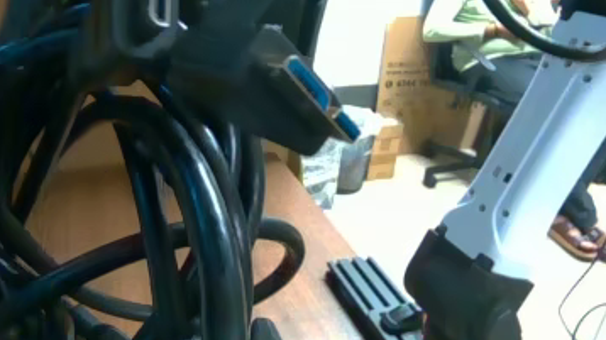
1. How far off is point (x=427, y=181) from whoever took this picture?
[A] 301 cm [B] 142 cm
A
2. I'm checking: point (x=535, y=83) further than 70 cm from the camera?
[A] No [B] Yes
A
3. What's the 3D distance point (x=459, y=207) to point (x=535, y=83)?
[A] 3 cm [B] 11 cm [C] 2 cm [D] 6 cm
B
4. Work out how far point (x=100, y=234) is from the camera's viewpoint.
[A] 72 cm [B] 110 cm
A
5. Could you tell me how far apart point (x=457, y=109) and point (x=395, y=63) really are?
[A] 53 cm [B] 28 cm [C] 101 cm
A
6. what depth is point (x=395, y=63) at
[A] 306 cm [B] 179 cm
A
